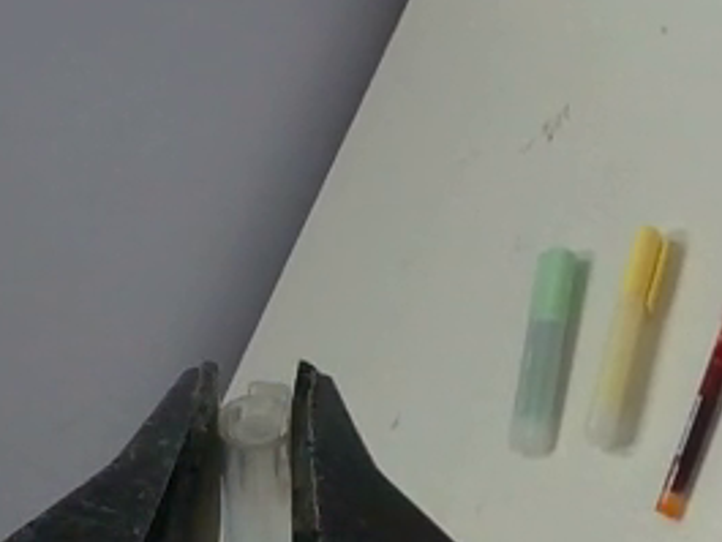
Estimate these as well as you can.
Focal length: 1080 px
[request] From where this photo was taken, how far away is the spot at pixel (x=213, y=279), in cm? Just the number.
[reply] 89.8
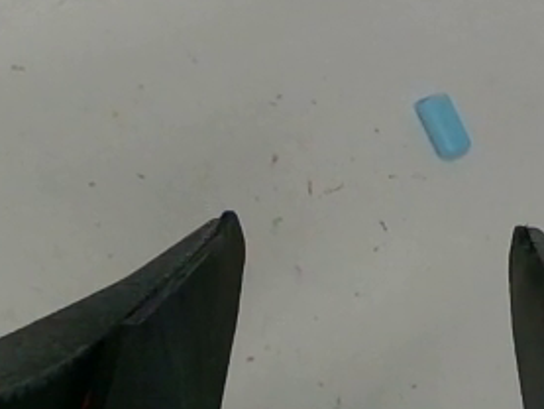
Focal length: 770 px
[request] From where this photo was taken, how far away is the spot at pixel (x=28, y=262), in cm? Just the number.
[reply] 41.4
